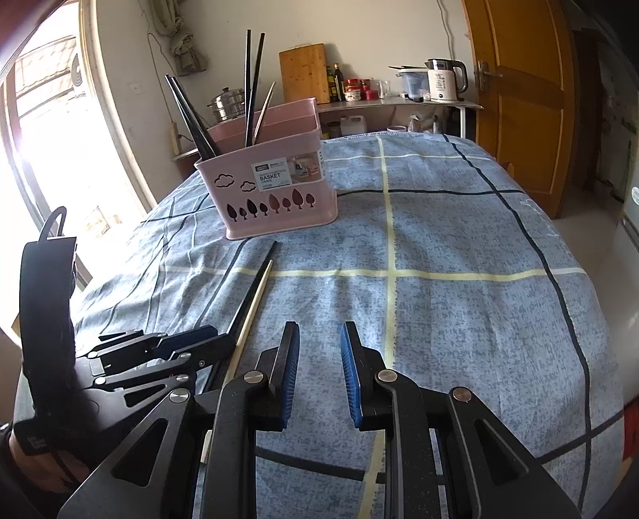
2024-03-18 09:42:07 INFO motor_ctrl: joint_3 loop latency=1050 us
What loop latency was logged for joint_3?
The logged loop latency for joint_3 was 1050 us.
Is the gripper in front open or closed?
Open.
Find the depth of pixel 187,215. Measure in inches.
15.7
Please tell me the depth of pixel 233,348 as seen from the camera. Measure in inches.
7.0
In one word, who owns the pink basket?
Unknown.
Estimate, in the real 3D scene, the distance from pixel 171,360 to the electric kettle @ 443,80. Measure in inches.
52.7
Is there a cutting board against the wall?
Yes, a wooden one.
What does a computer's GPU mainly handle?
Graphics and parallel computations.
